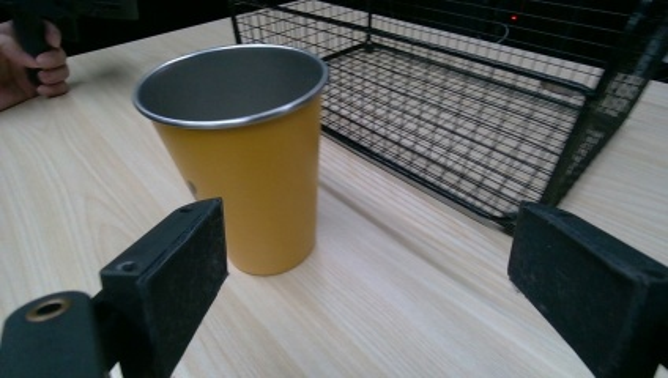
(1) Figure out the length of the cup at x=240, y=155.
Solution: about 11 centimeters
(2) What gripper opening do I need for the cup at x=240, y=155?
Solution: about 7 centimeters
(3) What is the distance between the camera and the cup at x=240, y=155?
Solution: about 14 centimeters
